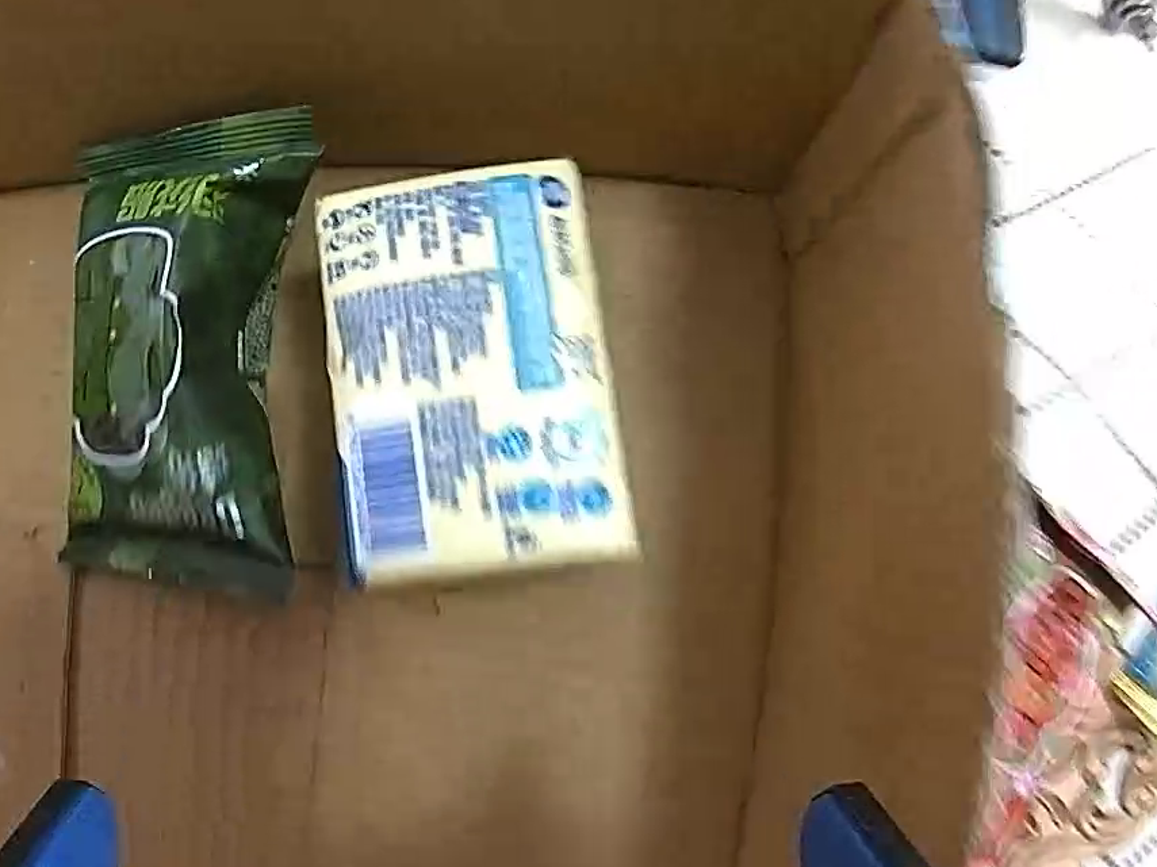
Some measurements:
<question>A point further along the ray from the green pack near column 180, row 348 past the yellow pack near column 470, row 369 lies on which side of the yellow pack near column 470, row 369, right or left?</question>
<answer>right</answer>
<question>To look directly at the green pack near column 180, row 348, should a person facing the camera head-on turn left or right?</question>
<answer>right</answer>
